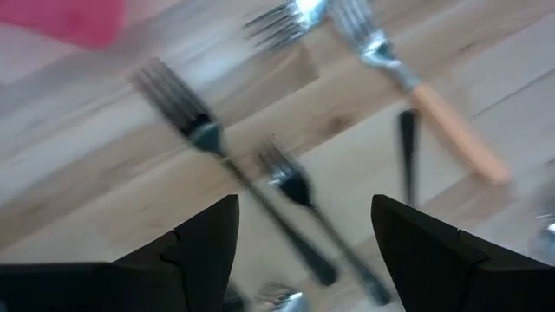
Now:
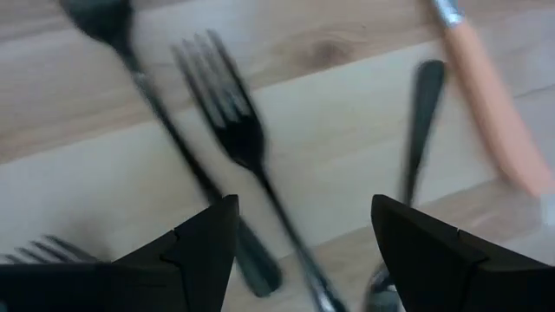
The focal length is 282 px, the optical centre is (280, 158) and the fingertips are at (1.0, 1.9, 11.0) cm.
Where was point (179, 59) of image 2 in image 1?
[255, 150]
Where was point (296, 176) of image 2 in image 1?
[334, 203]
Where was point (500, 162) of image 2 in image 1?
[468, 164]
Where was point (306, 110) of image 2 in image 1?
[332, 161]
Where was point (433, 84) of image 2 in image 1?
[408, 125]
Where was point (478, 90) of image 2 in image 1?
[439, 122]
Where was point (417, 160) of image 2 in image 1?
[410, 174]
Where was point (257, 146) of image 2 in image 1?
[307, 190]
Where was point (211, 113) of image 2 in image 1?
[276, 177]
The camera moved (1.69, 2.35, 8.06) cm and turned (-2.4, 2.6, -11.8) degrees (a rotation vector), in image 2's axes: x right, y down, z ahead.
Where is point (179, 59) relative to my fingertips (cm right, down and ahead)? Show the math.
Match in image 1: (255, 150)
Lens distortion: small
Corrected for the turn = (255, 150) rotated by (2.4, -2.6, 11.8) degrees = (245, 132)
Shift in y = 132 - 59 = 73 px
Pixels from centre = 132 - 158 = -26 px
Depth = (focal length × move down - pixels from centre × move ahead) / shift = (282 × 2.35 - (-26) × 8.06) / 73 = (662.7 - (-209.56)) / 73 = 872.26 / 73 = 11.9 cm
Right of the camera = (x - centre x) × depth / focal length = (179 - 280) × 11.9 / 282 = -4.3 cm
Down from the camera = (y - centre y) × depth / focal length = (59 - 158) × 11.9 / 282 = -4.2 cm
Offset = (right, down, depth) - fingertips = (-4.3, -4.2, 11.9) - (1.0, 1.9, 11.0) = (-5.3, -6.1, 0.9) cm
Would closing now pinch that exact spot? no
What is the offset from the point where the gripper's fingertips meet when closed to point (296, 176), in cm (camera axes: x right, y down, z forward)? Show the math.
Match in image 1: (334, 203)
Lens distortion: small
Corrected for the turn = (334, 203) rotated by (2.4, -2.6, 11.8) degrees = (312, 199)
Shift in y = 199 - 176 = 23 px
Pixels from centre = 199 - 158 = 41 px
Depth = (focal length × move down - pixels from centre × move ahead) / shift = (282 × 2.35 - 41 × 8.06) / 23 = (662.7 - 330.46) / 23 = 332.24 / 23 = 14.4 cm
Right of the camera = (x - centre x) × depth / focal length = (296 - 280) × 14.4 / 282 = 0.8 cm
Down from the camera = (y - centre y) × depth / focal length = (176 - 158) × 14.4 / 282 = 0.9 cm
Offset = (right, down, depth) - fingertips = (0.8, 0.9, 14.4) - (1.0, 1.9, 11.0) = (-0.2, -1.0, 3.4) cm
Would closing now pinch that exact spot? no
